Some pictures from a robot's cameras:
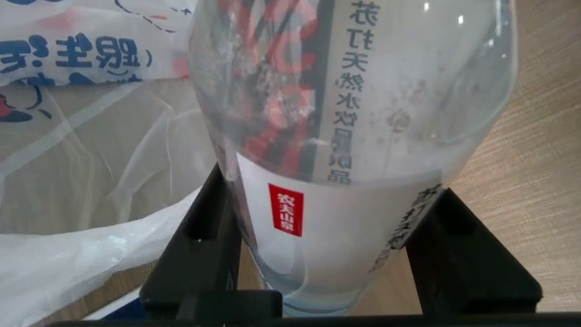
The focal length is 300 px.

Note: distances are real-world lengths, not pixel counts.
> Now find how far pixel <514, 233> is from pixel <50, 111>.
371mm
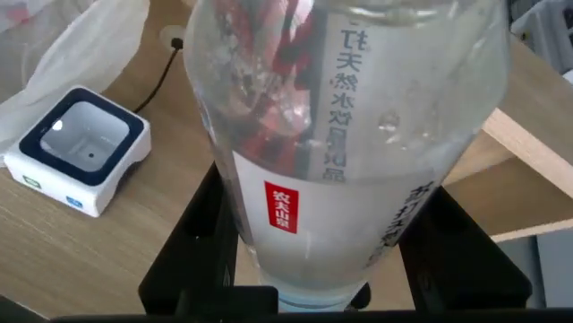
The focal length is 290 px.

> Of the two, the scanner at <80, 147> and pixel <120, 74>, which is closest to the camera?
The scanner at <80, 147>
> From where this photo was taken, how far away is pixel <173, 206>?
389mm
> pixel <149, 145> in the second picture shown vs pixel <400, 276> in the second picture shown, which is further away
Pixel <400, 276> in the second picture shown
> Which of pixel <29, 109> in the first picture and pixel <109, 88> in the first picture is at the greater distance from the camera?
Pixel <109, 88> in the first picture
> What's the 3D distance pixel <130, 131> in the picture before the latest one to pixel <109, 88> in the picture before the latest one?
39mm
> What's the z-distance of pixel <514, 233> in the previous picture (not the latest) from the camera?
250mm
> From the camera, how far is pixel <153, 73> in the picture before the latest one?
257mm
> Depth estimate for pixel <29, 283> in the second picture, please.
297mm
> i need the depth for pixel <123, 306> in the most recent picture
321mm
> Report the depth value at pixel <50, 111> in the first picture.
207mm
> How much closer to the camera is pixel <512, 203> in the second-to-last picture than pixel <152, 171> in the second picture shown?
151mm
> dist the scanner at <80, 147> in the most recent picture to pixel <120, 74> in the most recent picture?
157mm
